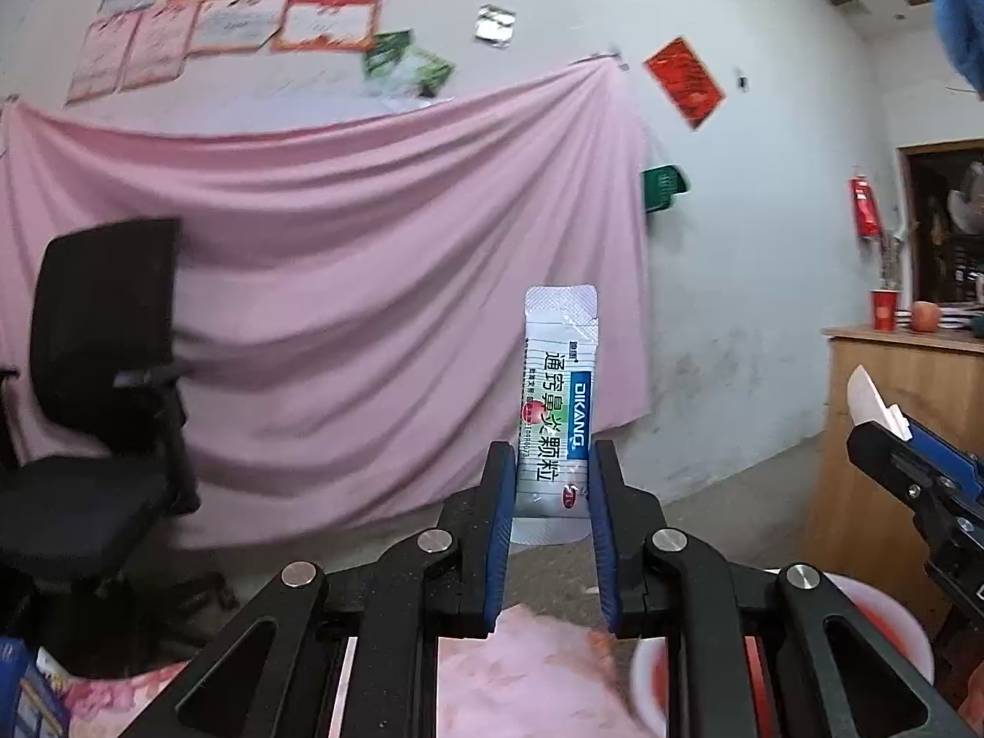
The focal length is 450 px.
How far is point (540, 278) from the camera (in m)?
1.134
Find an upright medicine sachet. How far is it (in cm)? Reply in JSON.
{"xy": [559, 405], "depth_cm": 12.3}
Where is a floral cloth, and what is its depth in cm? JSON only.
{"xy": [537, 710], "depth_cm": 23.9}
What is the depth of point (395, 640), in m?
0.052
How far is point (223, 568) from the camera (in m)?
0.830
